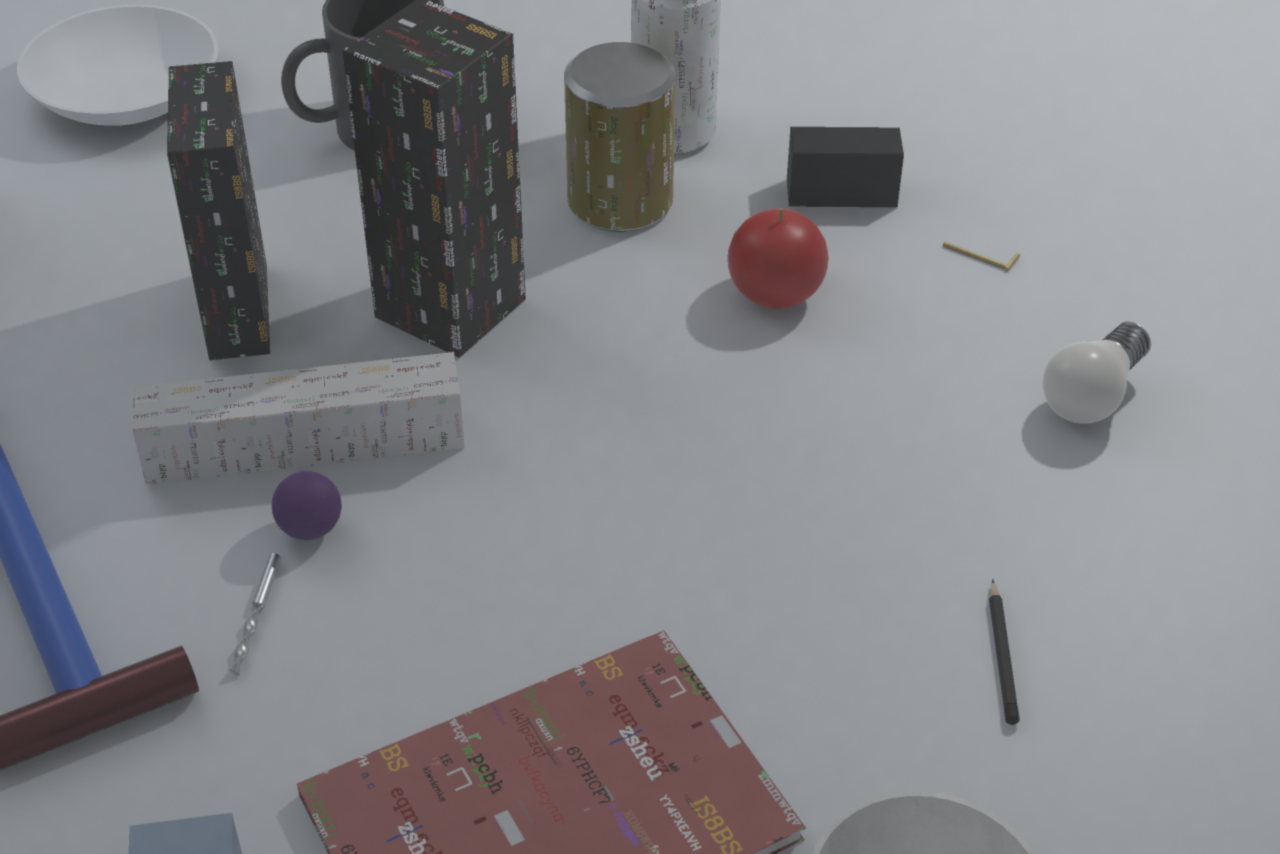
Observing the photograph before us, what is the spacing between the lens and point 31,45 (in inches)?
55.37

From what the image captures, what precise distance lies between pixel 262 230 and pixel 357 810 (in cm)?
49.7

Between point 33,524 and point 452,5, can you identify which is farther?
point 452,5

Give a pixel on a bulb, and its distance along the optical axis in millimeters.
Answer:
(1094, 374), 1134 millimeters

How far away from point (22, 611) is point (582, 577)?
1.011 ft

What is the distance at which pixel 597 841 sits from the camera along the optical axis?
935 millimetres

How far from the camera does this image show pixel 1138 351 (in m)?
1.173

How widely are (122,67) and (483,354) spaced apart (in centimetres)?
43.5

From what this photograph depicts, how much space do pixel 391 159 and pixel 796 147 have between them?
30.8 cm

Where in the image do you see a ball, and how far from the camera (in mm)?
[306,505], 1067 mm

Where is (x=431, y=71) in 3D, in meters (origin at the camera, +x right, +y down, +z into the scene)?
(-0.119, -0.203, 1.079)

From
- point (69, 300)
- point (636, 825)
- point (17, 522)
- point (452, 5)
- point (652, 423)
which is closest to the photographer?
point (636, 825)

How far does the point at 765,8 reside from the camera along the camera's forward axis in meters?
1.513

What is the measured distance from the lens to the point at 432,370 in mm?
1132

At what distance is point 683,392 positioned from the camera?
118.7cm

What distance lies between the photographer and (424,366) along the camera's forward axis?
44.68 inches

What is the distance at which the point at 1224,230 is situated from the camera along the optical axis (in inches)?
51.51

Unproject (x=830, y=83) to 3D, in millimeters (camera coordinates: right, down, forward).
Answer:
(144, -260, 1436)

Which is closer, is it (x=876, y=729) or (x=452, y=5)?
(x=876, y=729)
